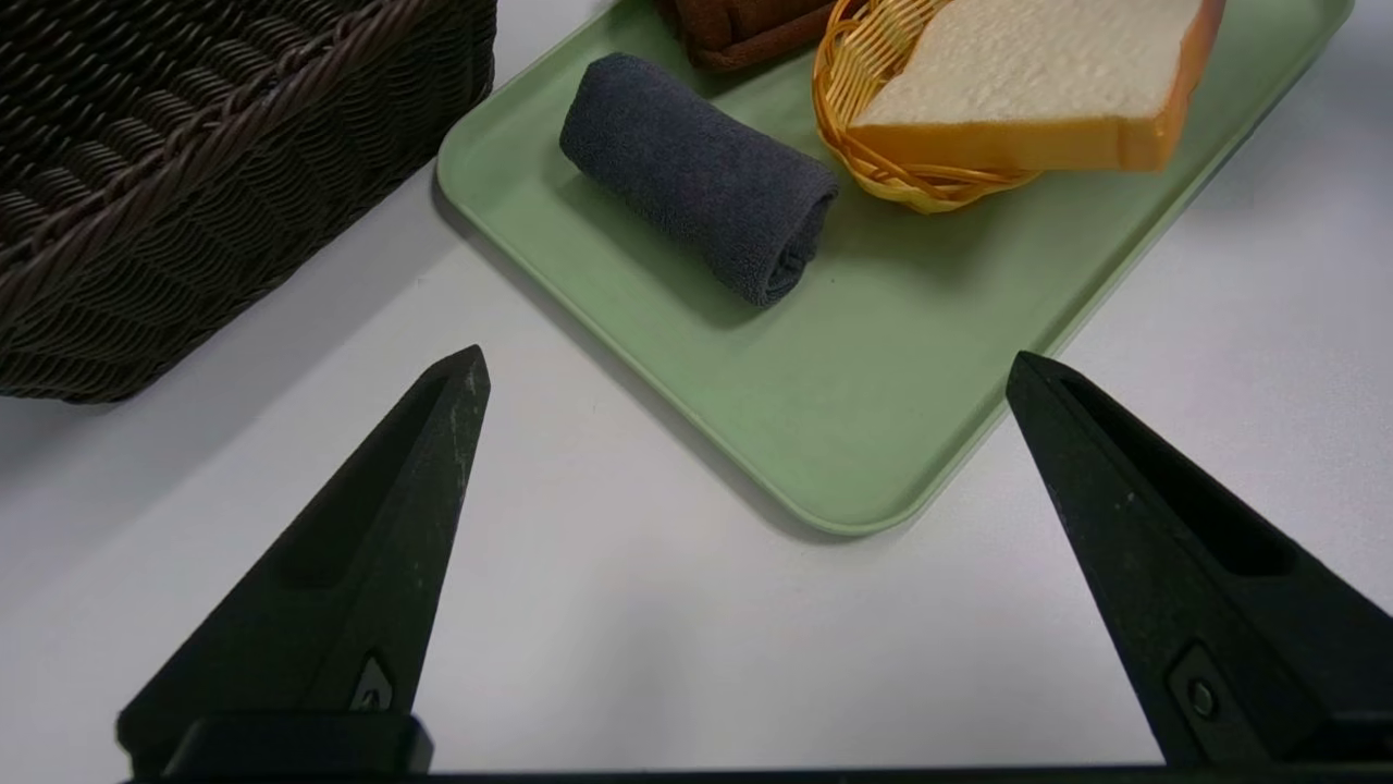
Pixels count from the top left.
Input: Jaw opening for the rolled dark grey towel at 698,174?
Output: 5.1 cm
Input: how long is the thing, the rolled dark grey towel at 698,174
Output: 11.7 cm
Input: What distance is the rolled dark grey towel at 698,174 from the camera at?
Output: 26.6 cm
